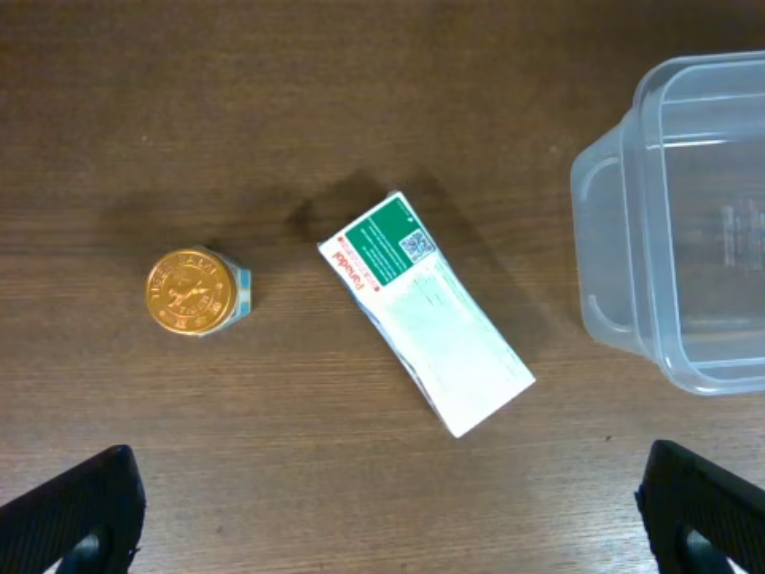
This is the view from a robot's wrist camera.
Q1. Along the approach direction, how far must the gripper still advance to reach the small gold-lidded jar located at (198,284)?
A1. 13.9 cm

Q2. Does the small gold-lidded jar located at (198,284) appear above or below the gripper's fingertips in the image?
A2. above

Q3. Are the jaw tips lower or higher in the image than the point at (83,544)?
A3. higher

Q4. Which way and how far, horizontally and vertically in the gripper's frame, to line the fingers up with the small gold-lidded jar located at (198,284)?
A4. 8.9 cm to the left, 2.9 cm down

